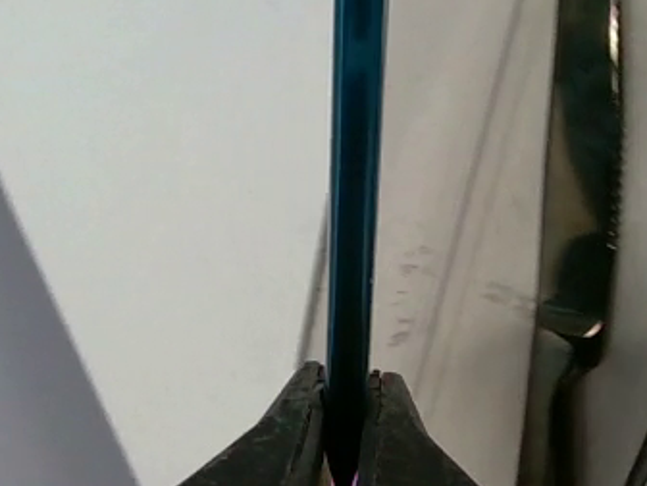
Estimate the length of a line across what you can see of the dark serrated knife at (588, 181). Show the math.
True size ~ 1.8 cm
Edge pixels: (546, 178), (619, 184)
Apparent size = sqrt((619 - 546)**2 + (184 - 178)**2) = 73 px
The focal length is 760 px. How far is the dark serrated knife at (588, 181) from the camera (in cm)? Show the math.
Distance from the camera = focal length * true size / apparent size = 760 * 1.8 / 73 = 18.7 cm
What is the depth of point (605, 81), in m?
0.180
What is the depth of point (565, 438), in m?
0.206
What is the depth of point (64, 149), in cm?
30.8
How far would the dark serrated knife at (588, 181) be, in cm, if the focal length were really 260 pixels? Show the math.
Distance from the camera = focal length * true size / apparent size = 260 * 1.8 / 73 = 6.4 cm
